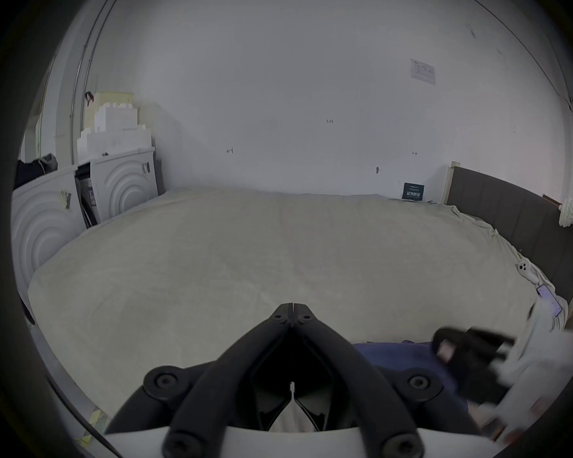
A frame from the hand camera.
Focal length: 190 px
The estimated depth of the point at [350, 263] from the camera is 454 millimetres.
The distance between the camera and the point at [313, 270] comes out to 427 millimetres.
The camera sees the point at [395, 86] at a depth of 812 millimetres.
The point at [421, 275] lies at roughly 391 millimetres from the camera.
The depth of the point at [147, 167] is 1018 millimetres.
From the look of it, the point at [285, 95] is 945 millimetres from the camera.
